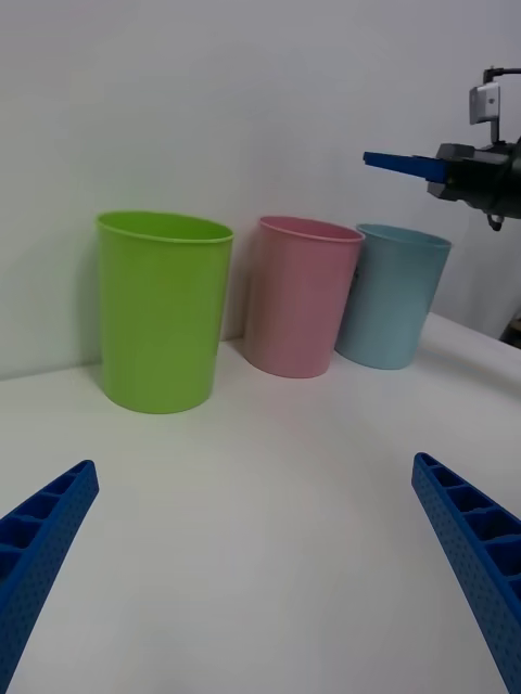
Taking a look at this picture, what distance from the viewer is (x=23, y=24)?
398 millimetres

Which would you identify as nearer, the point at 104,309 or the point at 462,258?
the point at 104,309

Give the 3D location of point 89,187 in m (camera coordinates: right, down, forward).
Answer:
(-0.197, -0.189, 0.494)

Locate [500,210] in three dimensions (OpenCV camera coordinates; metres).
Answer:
(0.264, -0.151, 0.462)

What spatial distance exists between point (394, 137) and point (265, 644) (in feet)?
2.51

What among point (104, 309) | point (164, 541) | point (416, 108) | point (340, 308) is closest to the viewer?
point (164, 541)

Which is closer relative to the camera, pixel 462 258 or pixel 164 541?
pixel 164 541

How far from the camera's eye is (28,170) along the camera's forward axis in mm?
451

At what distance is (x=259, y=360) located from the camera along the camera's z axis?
2.109 feet

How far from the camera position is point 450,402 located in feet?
2.08

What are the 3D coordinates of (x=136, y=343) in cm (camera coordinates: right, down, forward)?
(-13.5, -0.7, 47.0)

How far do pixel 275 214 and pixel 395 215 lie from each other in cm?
30.1

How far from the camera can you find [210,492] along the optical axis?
40.9 cm

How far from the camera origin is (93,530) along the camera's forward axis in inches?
13.84

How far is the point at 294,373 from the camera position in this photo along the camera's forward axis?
2.074ft

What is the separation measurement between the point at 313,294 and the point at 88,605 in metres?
0.42

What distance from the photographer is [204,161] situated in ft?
1.84

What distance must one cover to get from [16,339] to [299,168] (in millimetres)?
465

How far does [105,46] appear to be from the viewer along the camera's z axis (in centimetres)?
44.1

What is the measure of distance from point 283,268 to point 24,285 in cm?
31.6

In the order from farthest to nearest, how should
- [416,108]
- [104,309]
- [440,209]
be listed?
[440,209] → [416,108] → [104,309]

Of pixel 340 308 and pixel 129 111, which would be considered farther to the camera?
pixel 340 308

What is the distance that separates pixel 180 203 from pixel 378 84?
386mm
